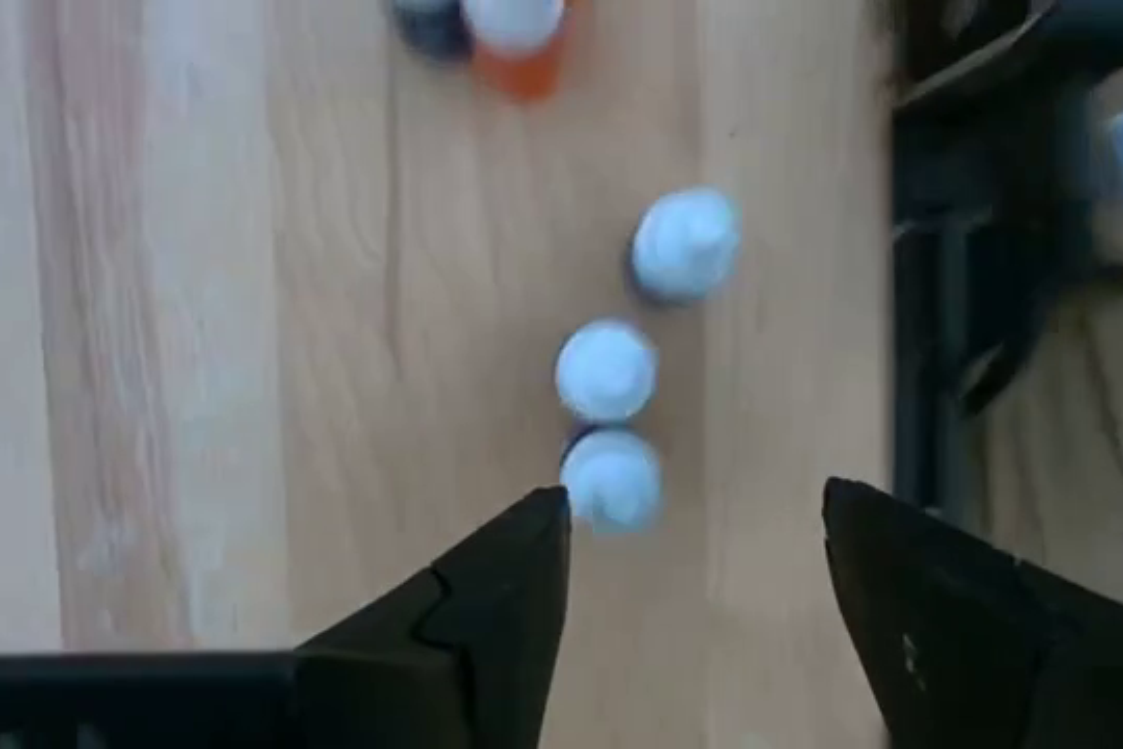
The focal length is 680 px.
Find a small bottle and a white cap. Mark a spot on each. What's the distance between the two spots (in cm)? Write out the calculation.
Small bottle: at (689, 236), depth ≈ 11.0 cm
White cap: at (610, 360), depth ≈ 12.1 cm
Difference across the image ≈ 2.4 cm
Depth difference = 12.1 - 11.0 = 1.1 cm
Total distance = sqrt(difference across the image^2 + depth difference^2) = sqrt(2.4^2 + 1.1^2) = 2.6 cm
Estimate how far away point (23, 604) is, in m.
0.142
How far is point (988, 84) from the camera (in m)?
0.121
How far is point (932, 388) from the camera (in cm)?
16.6
